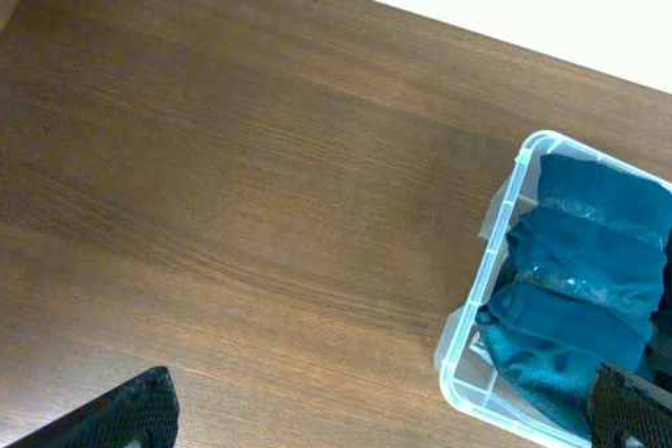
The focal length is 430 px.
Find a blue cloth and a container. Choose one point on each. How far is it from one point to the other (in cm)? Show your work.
Blue cloth: at (562, 319), depth ≈ 37.8 cm
Container: at (515, 199), depth ≈ 41.1 cm
Difference in the image plane ≈ 11.5 cm
Depth difference = 41.1 − 37.8 = 3.3 cm
Distance = √(difference in the image plane² + depth difference²) = √(11.5² + 3.3²) = 12.0 cm
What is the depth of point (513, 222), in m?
0.440
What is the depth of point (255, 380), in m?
0.474
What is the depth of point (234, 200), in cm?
51.1
